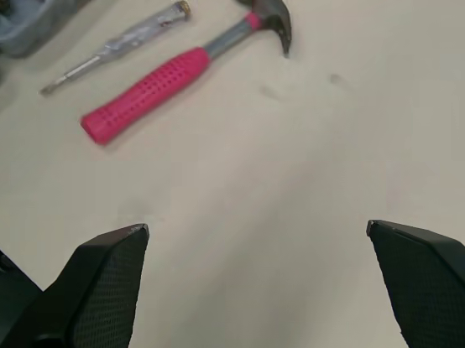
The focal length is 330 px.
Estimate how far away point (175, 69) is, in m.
0.24
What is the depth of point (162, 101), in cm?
24.4
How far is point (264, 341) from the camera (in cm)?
19.7
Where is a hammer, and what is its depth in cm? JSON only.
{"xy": [104, 123], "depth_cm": 22.6}
